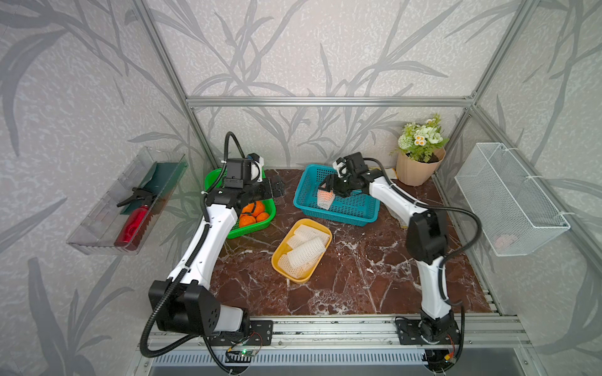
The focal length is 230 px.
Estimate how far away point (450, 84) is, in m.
0.93
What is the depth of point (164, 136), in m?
0.87
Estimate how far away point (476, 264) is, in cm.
95.0
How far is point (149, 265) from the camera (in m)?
0.79
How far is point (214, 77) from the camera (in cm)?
90.3
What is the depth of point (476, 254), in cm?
97.2
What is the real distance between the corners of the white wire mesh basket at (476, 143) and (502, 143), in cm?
9.5
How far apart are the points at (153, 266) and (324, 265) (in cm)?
61.2
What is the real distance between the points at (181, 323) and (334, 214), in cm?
60.9
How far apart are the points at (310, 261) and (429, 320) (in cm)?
41.2
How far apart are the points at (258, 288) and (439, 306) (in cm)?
59.2
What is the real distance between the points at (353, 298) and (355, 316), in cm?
5.7
